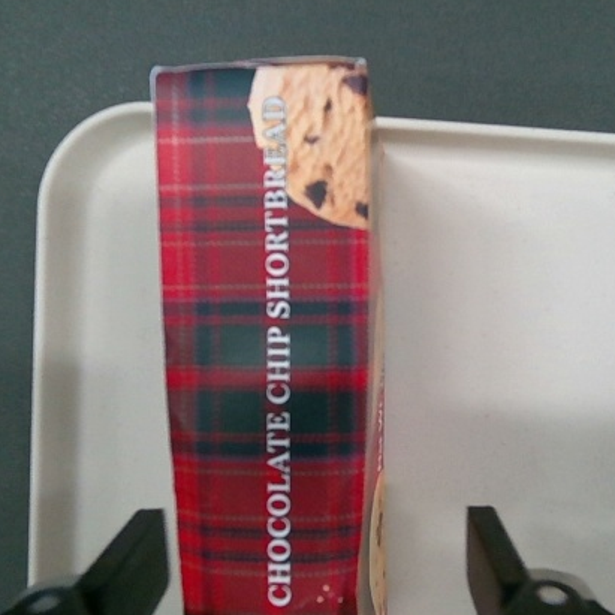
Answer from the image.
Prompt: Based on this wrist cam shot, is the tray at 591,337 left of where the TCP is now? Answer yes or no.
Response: No.

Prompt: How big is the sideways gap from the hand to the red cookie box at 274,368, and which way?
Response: Left: 0.3 cm.

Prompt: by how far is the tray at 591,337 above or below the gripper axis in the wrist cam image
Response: Up: 4.5 cm.

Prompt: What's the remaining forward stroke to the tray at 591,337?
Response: 3.4 cm.

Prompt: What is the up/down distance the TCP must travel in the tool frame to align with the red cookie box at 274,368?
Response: Up: 5.4 cm.

